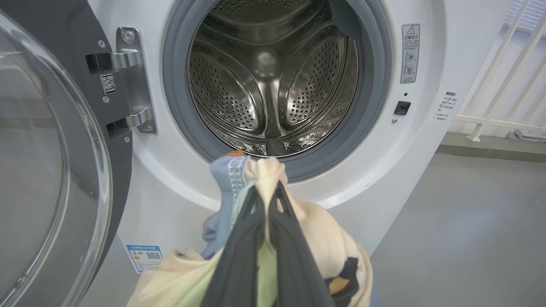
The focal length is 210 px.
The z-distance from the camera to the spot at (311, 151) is 38.2 cm.
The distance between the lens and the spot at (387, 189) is 38.7 cm.
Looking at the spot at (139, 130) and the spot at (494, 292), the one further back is the spot at (494, 292).
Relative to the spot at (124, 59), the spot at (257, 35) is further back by 26.3 cm.
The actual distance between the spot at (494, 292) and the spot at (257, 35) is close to 89.5 cm.
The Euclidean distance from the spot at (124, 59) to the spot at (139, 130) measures 9.7 cm.
